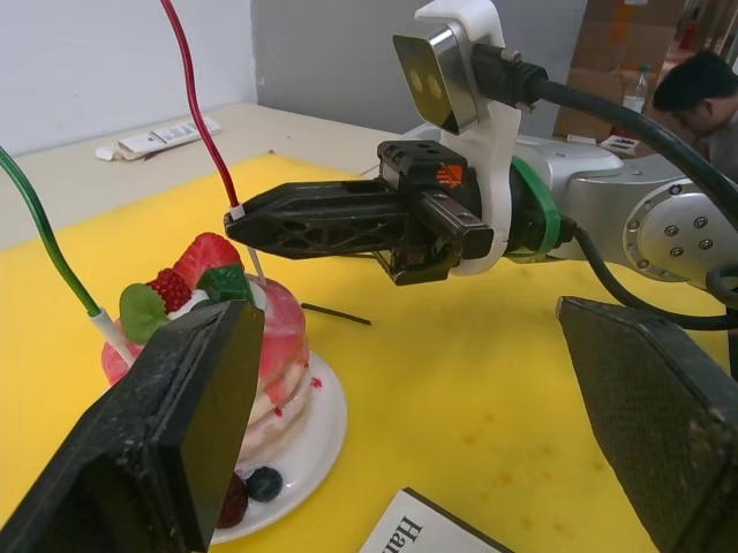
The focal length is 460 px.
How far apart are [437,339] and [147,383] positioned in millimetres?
234

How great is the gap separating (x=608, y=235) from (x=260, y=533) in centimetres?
20.7

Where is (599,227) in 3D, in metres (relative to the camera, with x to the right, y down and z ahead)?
(0.114, -0.024, 0.218)

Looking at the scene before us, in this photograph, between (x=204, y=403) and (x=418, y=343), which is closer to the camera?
(x=204, y=403)

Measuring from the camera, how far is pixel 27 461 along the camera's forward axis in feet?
0.68

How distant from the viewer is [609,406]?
0.268 feet

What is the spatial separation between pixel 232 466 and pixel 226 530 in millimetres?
119

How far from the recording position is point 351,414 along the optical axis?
0.24 meters

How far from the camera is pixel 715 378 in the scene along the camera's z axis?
0.06m

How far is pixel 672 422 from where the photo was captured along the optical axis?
0.212 feet

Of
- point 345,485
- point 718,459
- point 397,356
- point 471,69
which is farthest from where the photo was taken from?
point 397,356

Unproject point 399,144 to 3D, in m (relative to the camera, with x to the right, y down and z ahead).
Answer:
(0.015, -0.057, 0.196)

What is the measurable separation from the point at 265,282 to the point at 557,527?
16.2 centimetres

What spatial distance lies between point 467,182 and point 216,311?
0.436 ft

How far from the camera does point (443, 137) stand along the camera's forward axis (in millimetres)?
199

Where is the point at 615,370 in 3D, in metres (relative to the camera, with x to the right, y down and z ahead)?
(0.045, 0.017, 0.080)

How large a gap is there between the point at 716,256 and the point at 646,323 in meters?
0.18

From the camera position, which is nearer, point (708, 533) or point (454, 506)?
point (708, 533)

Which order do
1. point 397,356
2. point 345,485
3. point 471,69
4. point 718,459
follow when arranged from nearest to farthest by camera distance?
point 718,459 → point 471,69 → point 345,485 → point 397,356

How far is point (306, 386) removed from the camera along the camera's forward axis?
20.7 centimetres

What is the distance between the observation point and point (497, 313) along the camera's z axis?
30.8cm

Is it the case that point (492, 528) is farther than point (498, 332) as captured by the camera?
No

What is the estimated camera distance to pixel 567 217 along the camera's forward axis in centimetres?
21.7
